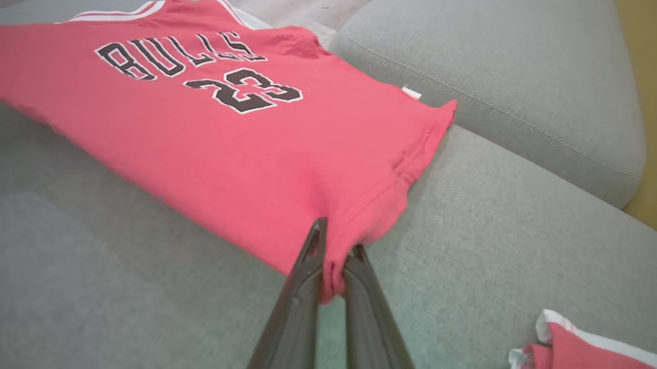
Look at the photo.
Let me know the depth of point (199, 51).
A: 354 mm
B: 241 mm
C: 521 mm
B
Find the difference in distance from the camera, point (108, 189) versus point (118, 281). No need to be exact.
27 mm
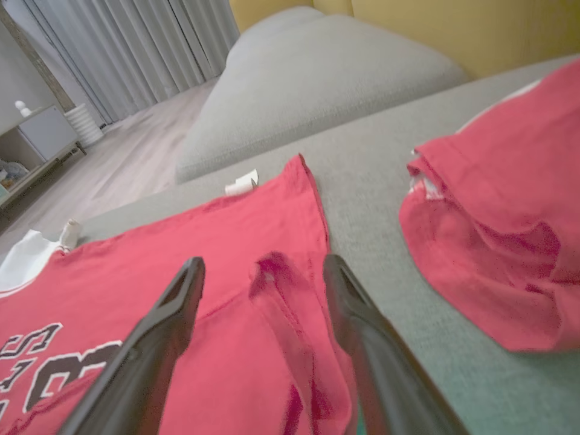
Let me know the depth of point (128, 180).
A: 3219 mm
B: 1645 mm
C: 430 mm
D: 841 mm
B
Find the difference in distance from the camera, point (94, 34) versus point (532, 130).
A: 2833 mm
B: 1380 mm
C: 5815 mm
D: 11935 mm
A
